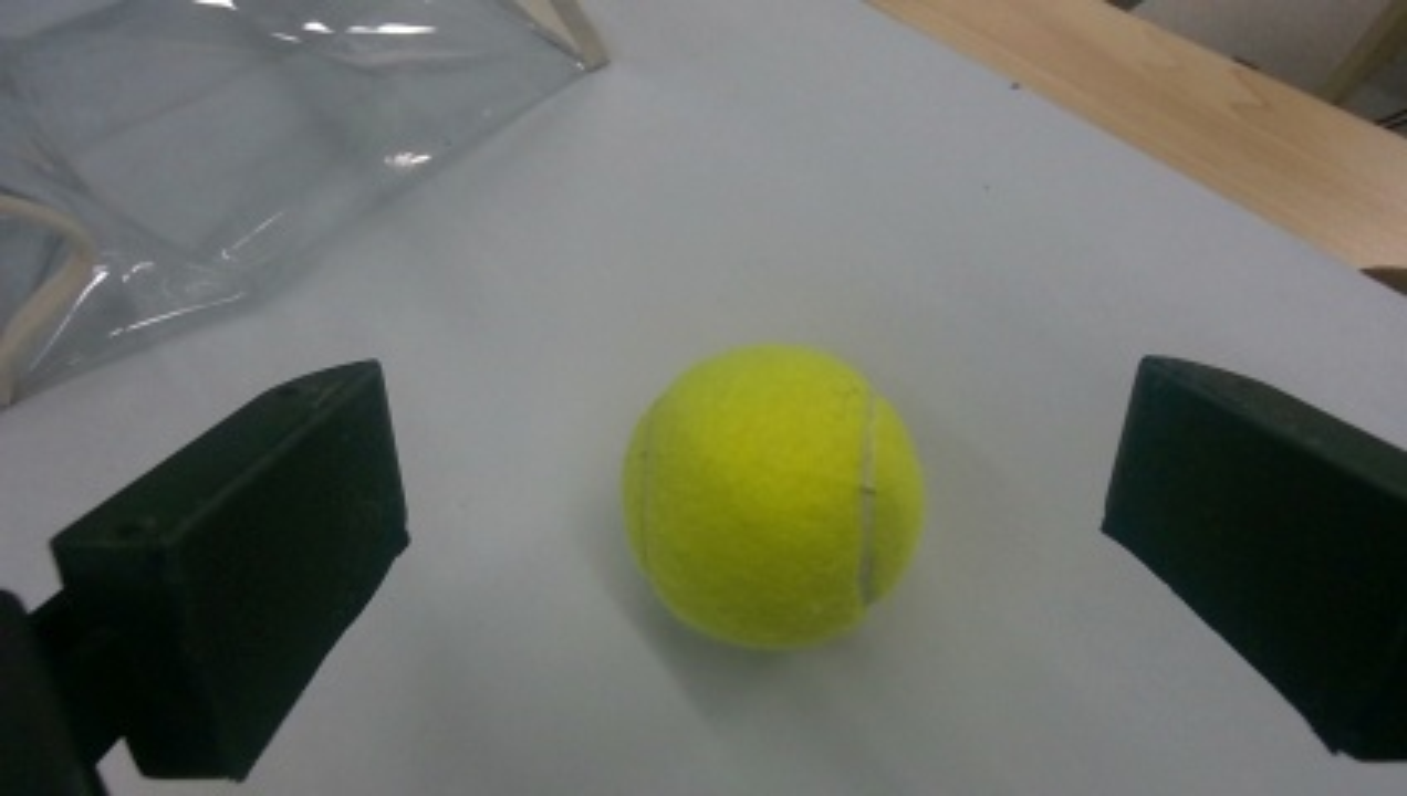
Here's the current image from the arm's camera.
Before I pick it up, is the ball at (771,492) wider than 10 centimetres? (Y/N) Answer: N
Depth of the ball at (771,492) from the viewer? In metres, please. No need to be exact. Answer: 0.13 metres
